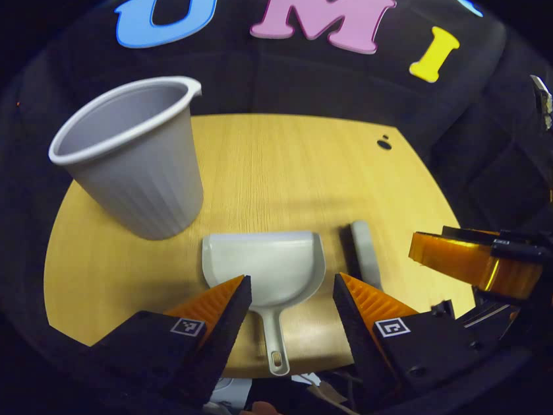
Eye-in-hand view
1. Camera-to-pixel (408, 320) range? In cm, please. Just the number.
6.8
2. what is the distance from camera to pixel (136, 236) minus the distance to pixel (180, 295)
In cm, please. Just the number.
3.8
3. pixel (211, 231) or pixel (374, 289) nearer to camera
pixel (374, 289)
4. What's the as-the-crow-flies distance from pixel (374, 289) to pixel (136, 236)? In cm, please. Just the number.
32.5
